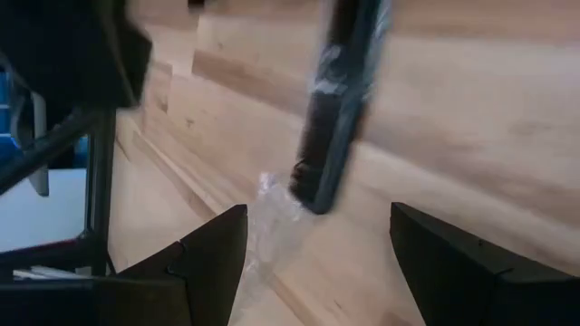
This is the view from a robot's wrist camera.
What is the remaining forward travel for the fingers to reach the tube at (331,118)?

Around 38 mm forward.

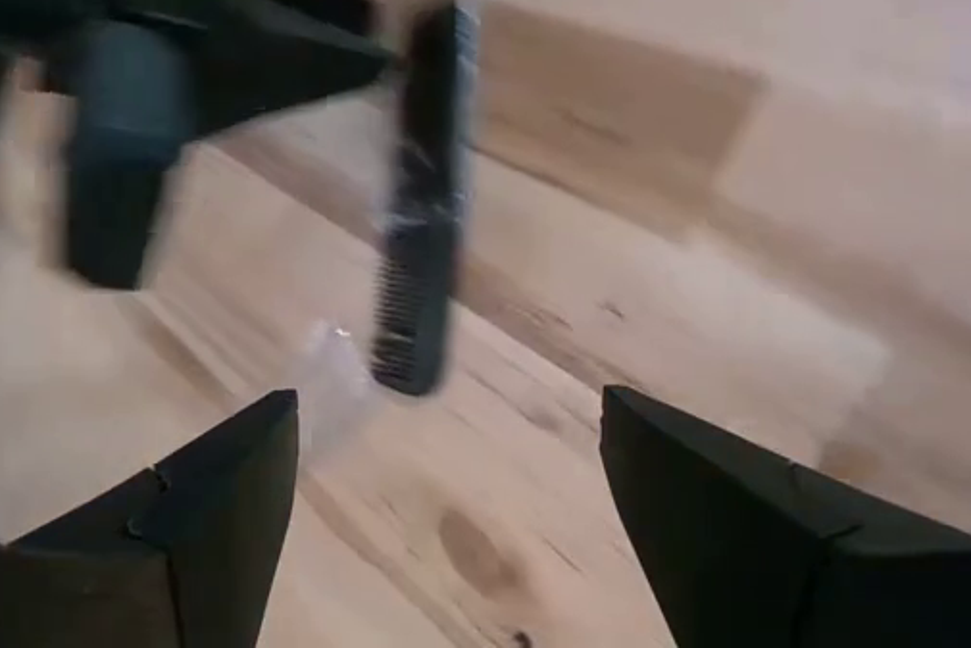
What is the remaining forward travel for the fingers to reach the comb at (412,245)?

Around 109 mm forward.

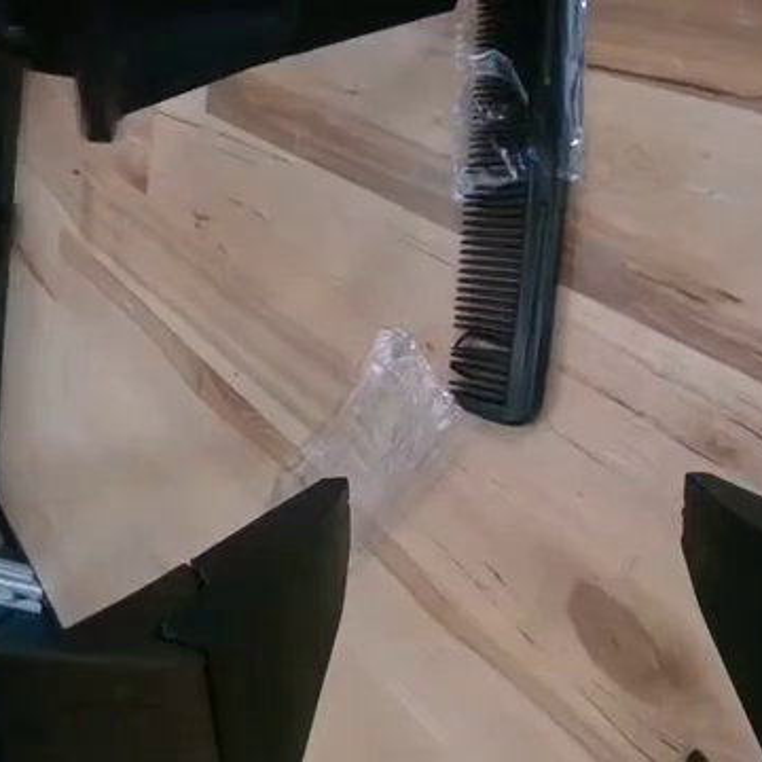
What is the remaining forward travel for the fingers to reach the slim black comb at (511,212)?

Around 68 mm forward.

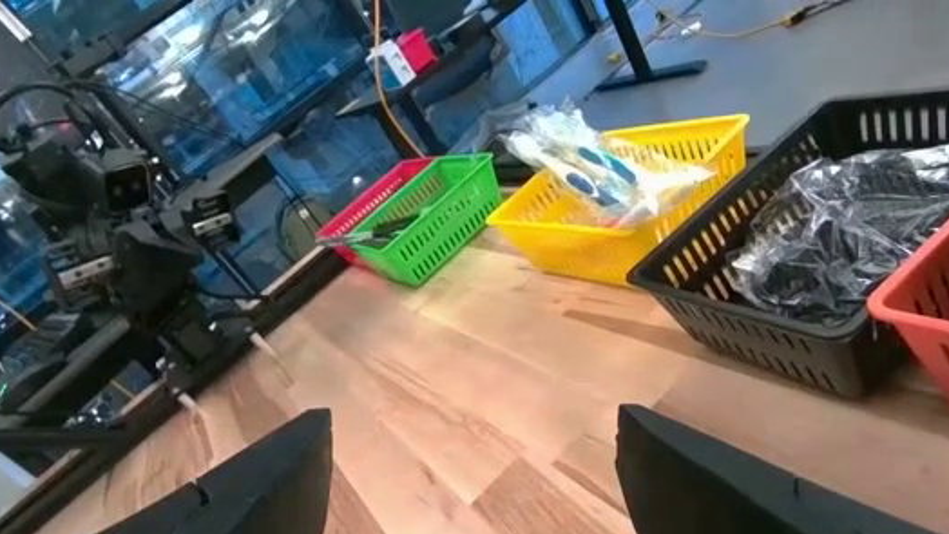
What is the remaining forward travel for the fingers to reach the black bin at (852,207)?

Around 170 mm forward.

